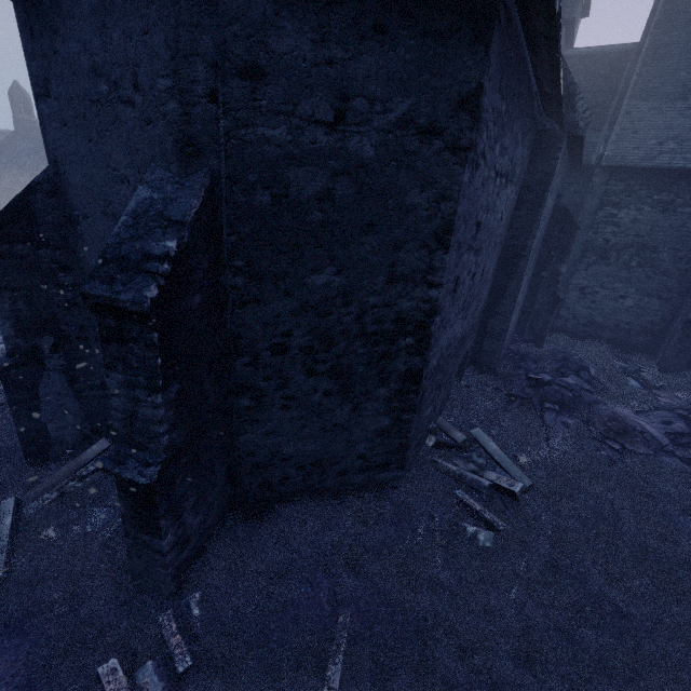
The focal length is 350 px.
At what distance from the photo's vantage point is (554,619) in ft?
14.4

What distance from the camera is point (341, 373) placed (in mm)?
5000

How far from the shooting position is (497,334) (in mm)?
10492

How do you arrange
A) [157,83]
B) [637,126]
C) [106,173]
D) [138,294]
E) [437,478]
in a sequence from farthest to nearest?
[637,126] > [437,478] > [106,173] > [157,83] > [138,294]

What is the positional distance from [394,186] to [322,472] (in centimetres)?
439

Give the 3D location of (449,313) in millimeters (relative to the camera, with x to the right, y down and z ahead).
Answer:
(1766, -540, 5855)

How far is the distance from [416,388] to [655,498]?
219 inches

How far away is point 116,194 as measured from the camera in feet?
13.7

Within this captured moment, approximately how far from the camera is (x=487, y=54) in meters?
3.86

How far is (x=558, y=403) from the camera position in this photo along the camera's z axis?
359 inches

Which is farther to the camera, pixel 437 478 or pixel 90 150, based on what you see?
pixel 437 478

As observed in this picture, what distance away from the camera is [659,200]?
12297 mm

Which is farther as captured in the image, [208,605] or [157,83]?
[208,605]

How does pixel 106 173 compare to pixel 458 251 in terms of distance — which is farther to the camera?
pixel 458 251

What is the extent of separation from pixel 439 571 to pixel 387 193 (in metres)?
5.20

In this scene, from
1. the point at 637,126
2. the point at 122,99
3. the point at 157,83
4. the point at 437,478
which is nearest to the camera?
the point at 157,83

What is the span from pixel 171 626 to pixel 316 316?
387 cm

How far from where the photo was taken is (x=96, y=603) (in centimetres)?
412

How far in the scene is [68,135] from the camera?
14.2 ft

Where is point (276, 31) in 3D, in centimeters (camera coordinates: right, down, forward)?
(-64, -294, 324)

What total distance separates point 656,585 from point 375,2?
26.5ft

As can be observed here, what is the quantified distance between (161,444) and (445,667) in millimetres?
3896

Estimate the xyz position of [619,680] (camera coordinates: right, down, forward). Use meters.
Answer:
(3.12, 3.82, 3.94)
